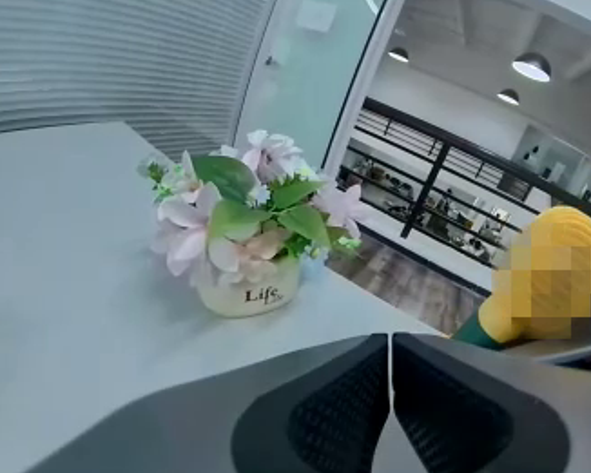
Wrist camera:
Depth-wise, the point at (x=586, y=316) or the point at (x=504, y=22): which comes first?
The point at (x=586, y=316)
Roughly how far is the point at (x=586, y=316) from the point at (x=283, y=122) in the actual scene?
176 cm
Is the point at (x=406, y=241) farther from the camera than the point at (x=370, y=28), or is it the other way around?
The point at (x=406, y=241)
